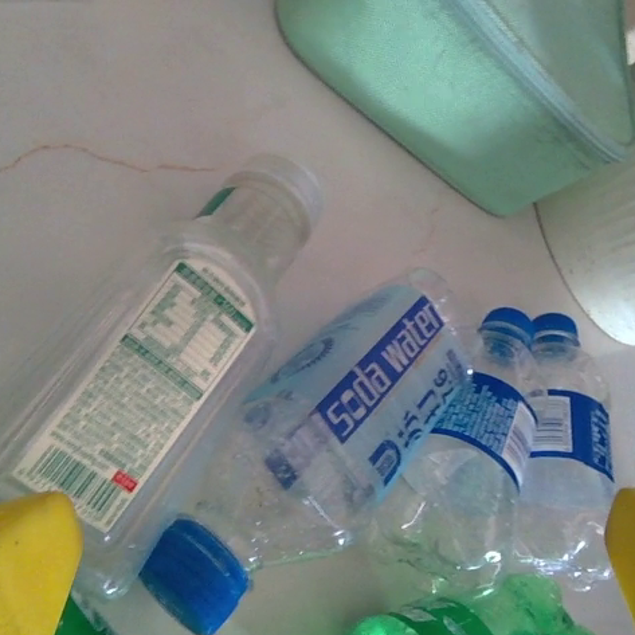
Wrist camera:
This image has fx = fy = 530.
**Question:** from the fingertips, is the green bottle near [524, 611] under 10cm away
(Y/N)
**Answer:** N

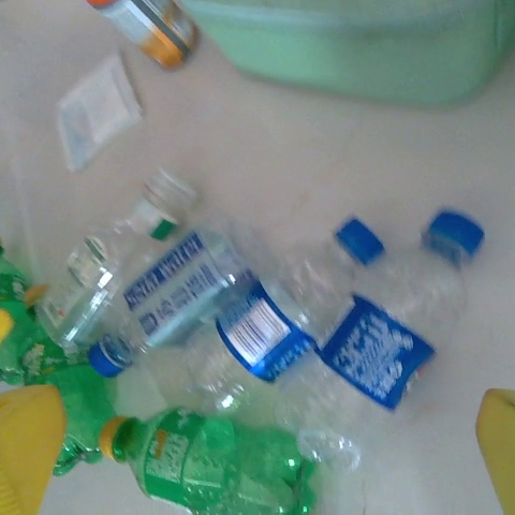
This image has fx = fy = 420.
**Question:** from the fingertips, is the bottle near [409, 295] under 7cm away
(Y/N)
**Answer:** N

